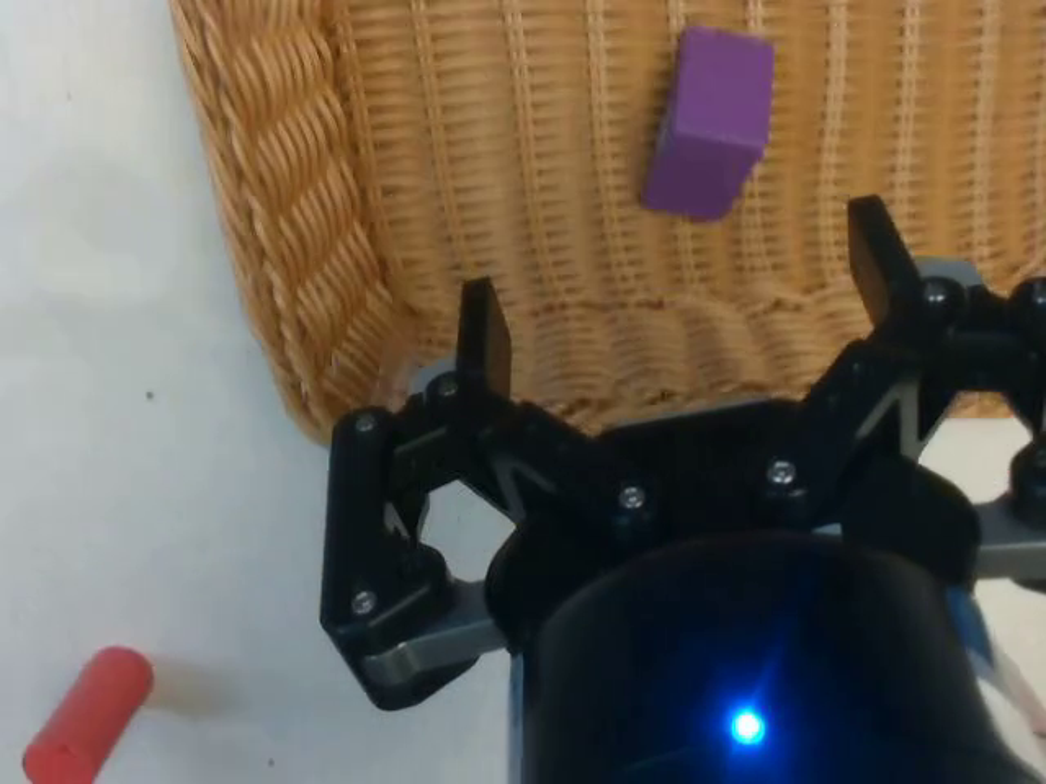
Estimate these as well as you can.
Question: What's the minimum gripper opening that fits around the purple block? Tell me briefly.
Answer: Just about 1.3 inches.

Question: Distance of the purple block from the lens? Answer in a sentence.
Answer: Its depth is about 11.8 inches.

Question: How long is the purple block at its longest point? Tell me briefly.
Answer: Roughly 2.3 inches.

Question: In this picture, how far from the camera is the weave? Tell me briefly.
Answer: 12.0 inches, roughly.

